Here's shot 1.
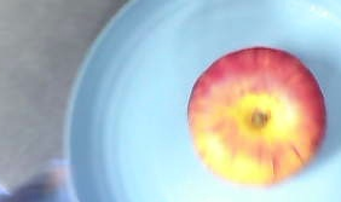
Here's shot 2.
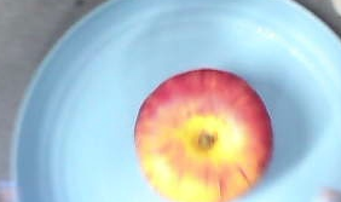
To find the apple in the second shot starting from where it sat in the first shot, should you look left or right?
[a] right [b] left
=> b
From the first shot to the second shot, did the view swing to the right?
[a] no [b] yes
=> b
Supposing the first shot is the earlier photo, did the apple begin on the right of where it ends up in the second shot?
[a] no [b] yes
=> b
